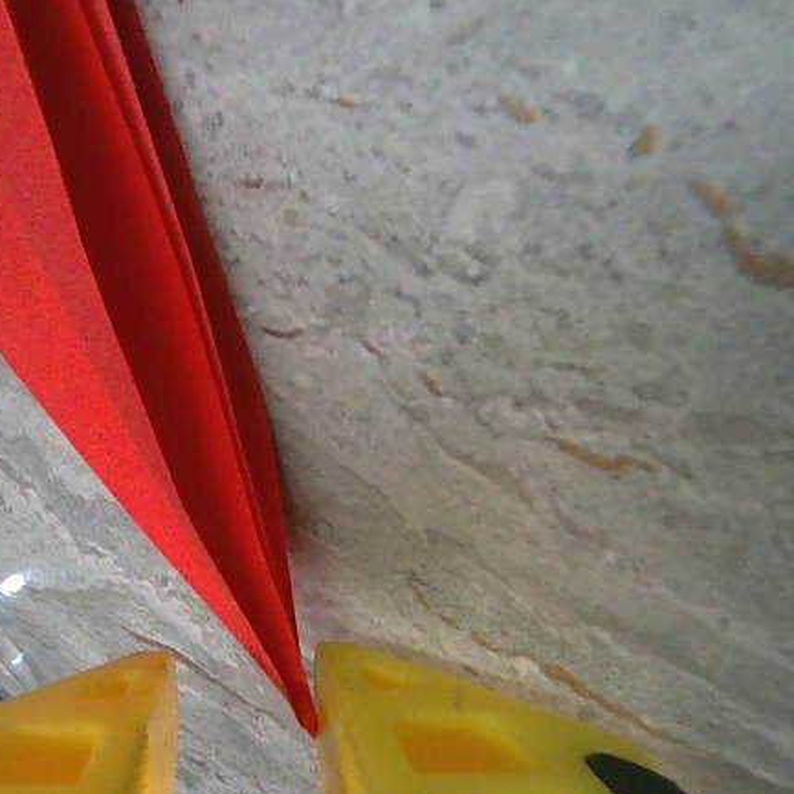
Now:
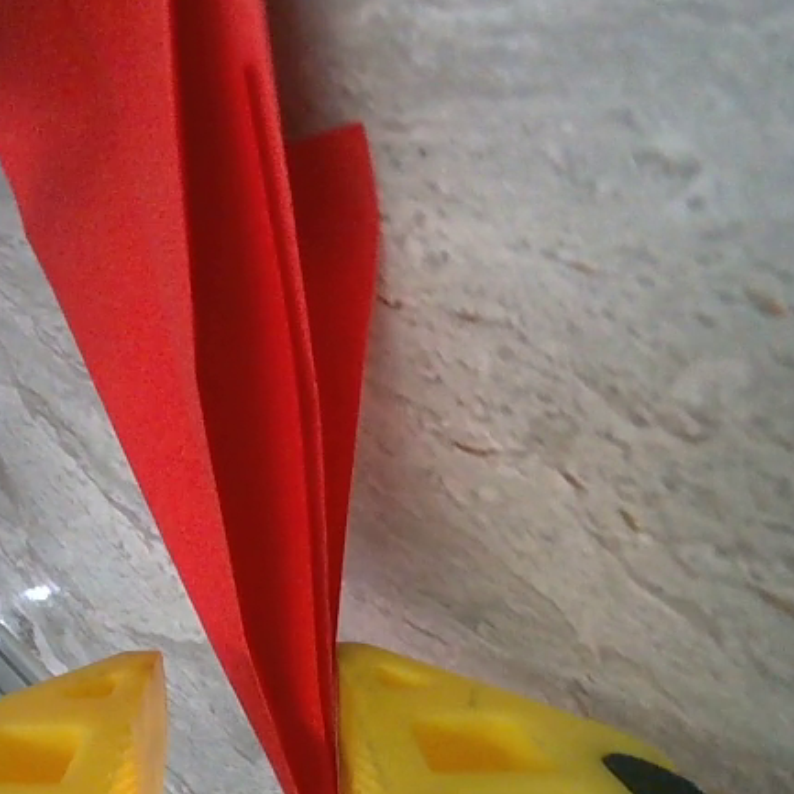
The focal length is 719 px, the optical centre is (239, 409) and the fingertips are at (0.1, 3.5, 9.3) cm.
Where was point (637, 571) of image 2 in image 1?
[446, 440]
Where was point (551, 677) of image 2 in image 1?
[389, 571]
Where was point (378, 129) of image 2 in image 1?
out of view
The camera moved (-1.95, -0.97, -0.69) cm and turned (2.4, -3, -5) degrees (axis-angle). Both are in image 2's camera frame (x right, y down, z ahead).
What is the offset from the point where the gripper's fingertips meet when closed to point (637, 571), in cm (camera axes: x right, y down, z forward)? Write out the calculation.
In image 1: (446, 440)
Lens distortion: small
With the camera's turn undone = (446, 440) rotated by (-2.4, 3, 5) degrees = (483, 491)
Shift in x = 483 - 637 = -154 px
Pixels from centre = 483 - 239 = 244 px
Depth = (focal length × move right - pixels from centre × move ahead) / shift = (719 × (-1.95) - 244 × (-0.69)) / (-154) = (-1402.05 - (-168.36)) / (-154) = -1233.69 / (-154) = 8.0 cm
Right of the camera = (x - centre x) × depth / focal length = (637 - 239) × 8.0 / 719 = 4.4 cm
Down from the camera = (y - centre y) × depth / focal length = (571 - 409) × 8.0 / 719 = 1.8 cm
Offset = (right, down, depth) - fingertips = (4.4, 1.8, 8.0) - (0.1, 3.5, 9.3) = (4.3, -1.7, -1.3) cm
Would the fingertips close on that exact spot? no
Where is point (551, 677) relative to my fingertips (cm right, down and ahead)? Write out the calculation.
In image 1: (389, 571)
Lens distortion: small
With the camera's turn undone = (389, 571) rotated by (-2.4, 3, 5) degrees = (414, 620)
Shift in x = 414 - 551 = -137 px
Pixels from centre = 414 - 239 = 175 px
Depth = (focal length × move right - pixels from centre × move ahead) / shift = (719 × (-1.95) - 175 × (-0.69)) / (-137) = (-1402.05 - (-120.75)) / (-137) = -1281.3 / (-137) = 9.4 cm
Right of the camera = (x - centre x) × depth / focal length = (551 - 239) × 9.4 / 719 = 4.1 cm
Down from the camera = (y - centre y) × depth / focal length = (677 - 409) × 9.4 / 719 = 3.5 cm
Offset = (right, down, depth) - fingertips = (4.1, 3.5, 9.4) - (0.1, 3.5, 9.3) = (4.0, 0.0, 0.1) cm
Would the fingertips close on that exact spot? maybe
